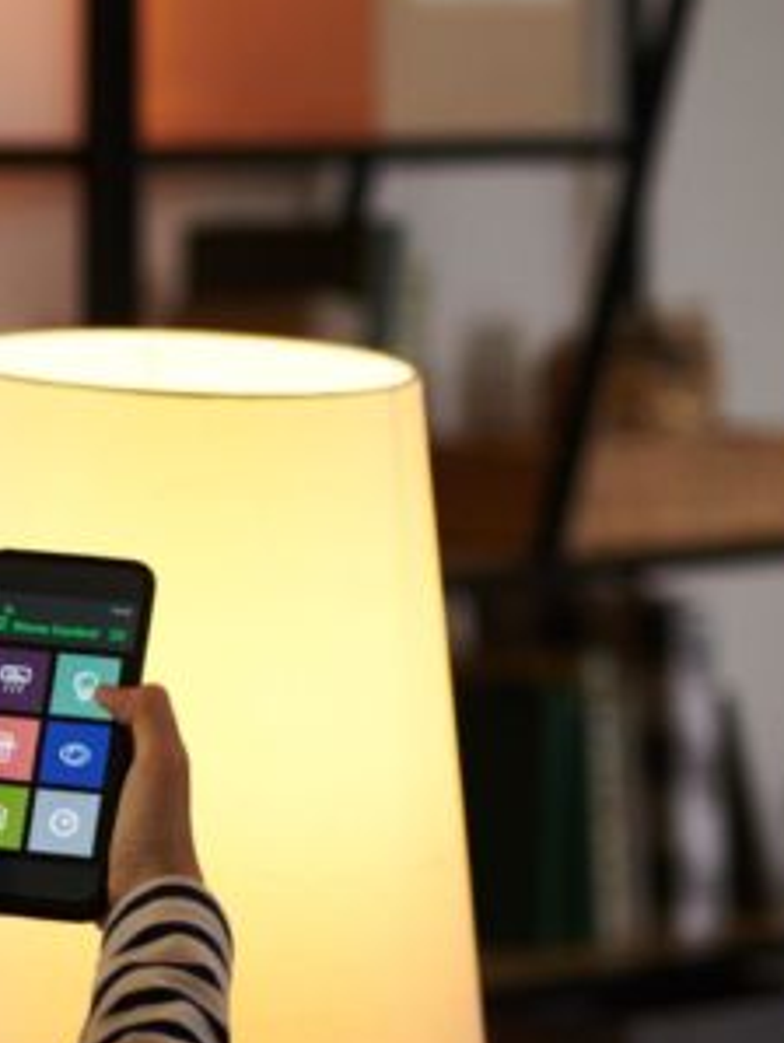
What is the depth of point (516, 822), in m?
3.416
